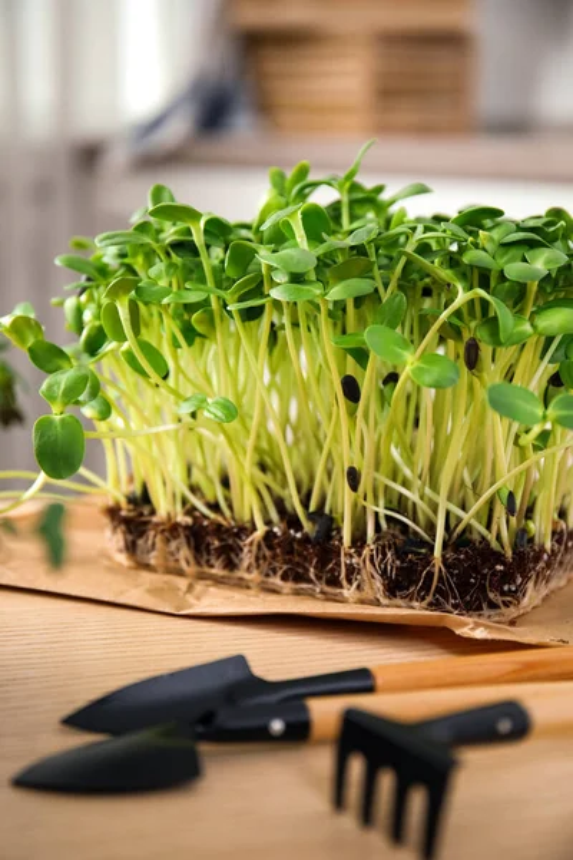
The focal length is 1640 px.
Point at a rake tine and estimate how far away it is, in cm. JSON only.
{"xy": [400, 807], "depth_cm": 42.2}
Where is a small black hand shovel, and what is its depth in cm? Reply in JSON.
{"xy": [251, 725], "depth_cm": 46.6}
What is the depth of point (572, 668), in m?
0.525
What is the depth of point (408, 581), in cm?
57.6
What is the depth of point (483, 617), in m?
0.570
